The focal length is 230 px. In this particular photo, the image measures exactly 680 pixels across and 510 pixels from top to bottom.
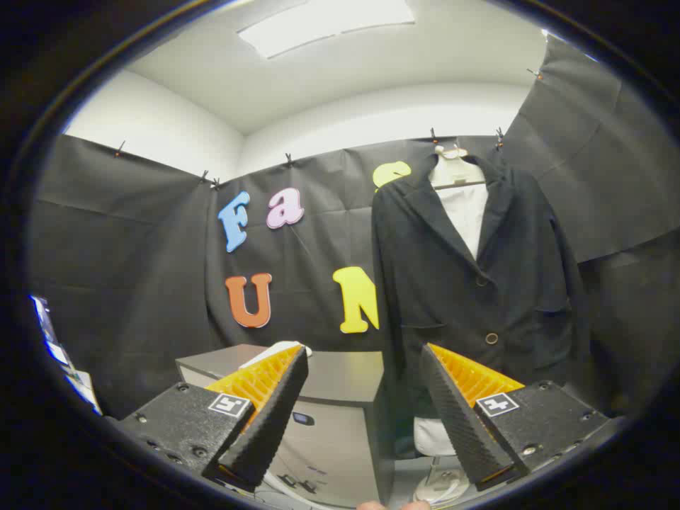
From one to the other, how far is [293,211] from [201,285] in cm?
69.8

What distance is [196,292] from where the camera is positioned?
3.448 ft

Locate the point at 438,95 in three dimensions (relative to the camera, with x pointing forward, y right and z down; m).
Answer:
(1.402, 0.810, -1.674)

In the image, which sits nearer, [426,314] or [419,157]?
[426,314]

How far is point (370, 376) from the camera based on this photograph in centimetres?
42.0

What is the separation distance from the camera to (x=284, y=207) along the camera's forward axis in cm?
112.8

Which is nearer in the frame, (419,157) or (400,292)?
(400,292)

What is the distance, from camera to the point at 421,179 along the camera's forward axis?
1.584ft

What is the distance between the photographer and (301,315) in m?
1.008

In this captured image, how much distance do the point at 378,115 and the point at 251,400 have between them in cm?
202.7

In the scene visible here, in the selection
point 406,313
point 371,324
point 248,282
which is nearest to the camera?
point 406,313

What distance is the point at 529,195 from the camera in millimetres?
361

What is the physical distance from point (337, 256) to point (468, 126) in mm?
1504

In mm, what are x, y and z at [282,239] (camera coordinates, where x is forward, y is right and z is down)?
(1100, -285, -90)

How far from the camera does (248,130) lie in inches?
74.19

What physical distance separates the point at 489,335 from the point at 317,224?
889 mm

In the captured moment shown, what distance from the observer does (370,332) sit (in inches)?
35.96

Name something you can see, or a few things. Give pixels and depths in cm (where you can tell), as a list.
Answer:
- grey cabinet (340, 418): 30.6 cm
- dark jacket (475, 283): 38.9 cm
- flat ceiling light (326, 21)
